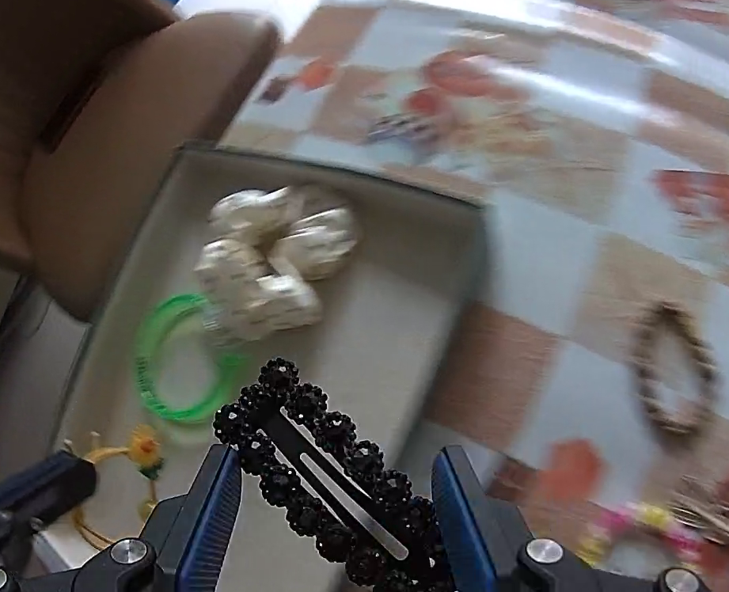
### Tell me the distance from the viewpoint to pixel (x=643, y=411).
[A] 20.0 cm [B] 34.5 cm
A

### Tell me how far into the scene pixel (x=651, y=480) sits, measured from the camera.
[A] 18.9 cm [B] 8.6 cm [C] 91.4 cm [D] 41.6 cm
A

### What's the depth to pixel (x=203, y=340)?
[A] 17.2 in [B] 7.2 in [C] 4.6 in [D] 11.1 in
D

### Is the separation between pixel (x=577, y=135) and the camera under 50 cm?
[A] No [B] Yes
B

